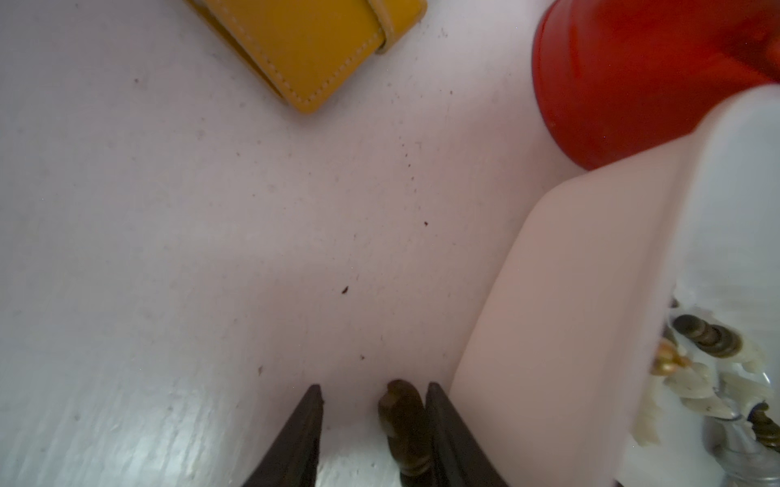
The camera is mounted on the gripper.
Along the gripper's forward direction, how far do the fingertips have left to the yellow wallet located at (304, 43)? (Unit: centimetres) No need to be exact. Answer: Roughly 4 centimetres.
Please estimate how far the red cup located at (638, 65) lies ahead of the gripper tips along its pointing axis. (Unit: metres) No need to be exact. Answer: Roughly 0.05 metres.
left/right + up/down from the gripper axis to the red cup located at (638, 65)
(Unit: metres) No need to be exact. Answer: 0.09 metres right; 0.10 metres up.
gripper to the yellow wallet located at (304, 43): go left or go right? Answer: Left.
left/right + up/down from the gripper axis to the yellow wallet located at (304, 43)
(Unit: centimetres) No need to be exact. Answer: 2 centimetres left; 10 centimetres up.
